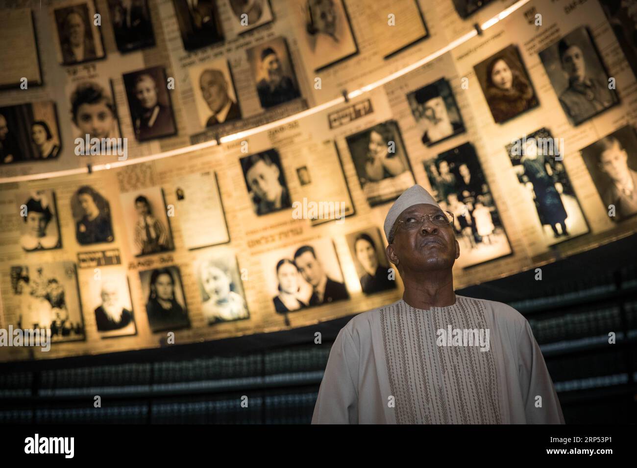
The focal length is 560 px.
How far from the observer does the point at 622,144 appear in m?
3.02

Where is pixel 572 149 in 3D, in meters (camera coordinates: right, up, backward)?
(1.46, 0.49, -3.24)

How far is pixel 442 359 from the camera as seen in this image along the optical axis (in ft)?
6.28

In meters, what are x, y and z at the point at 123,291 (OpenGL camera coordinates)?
(-1.52, -0.45, -4.37)

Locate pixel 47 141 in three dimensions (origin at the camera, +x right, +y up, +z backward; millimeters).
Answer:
(-2229, 759, -4625)

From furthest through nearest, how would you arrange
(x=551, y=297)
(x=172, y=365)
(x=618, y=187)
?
(x=172, y=365), (x=551, y=297), (x=618, y=187)

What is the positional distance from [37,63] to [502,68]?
3718 mm

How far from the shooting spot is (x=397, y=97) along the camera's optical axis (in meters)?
3.86

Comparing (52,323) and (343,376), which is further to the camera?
(52,323)

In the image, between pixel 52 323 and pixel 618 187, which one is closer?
pixel 618 187

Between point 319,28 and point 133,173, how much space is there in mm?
1820

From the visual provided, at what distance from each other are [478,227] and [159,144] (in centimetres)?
254

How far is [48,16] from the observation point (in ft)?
15.5

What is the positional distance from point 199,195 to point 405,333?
272 centimetres

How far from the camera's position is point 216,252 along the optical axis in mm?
4242

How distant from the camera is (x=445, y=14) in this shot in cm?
369

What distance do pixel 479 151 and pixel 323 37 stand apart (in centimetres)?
146

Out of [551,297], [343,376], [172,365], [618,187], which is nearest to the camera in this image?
[343,376]

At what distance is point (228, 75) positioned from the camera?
435 cm

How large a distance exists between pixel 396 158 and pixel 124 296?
7.61 ft

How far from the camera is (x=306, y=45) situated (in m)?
4.18

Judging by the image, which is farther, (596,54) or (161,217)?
(161,217)

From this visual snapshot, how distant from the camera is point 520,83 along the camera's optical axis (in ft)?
11.2
